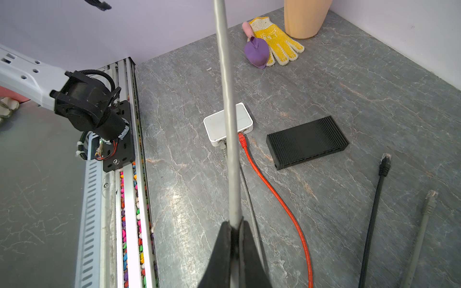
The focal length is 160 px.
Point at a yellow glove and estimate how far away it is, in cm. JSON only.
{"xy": [282, 45], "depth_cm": 49.8}
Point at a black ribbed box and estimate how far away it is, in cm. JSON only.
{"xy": [298, 144], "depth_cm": 31.7}
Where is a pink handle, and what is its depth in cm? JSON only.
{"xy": [245, 26], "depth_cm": 55.0}
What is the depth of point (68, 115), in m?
0.30
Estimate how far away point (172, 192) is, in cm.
33.3
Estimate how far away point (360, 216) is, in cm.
27.0
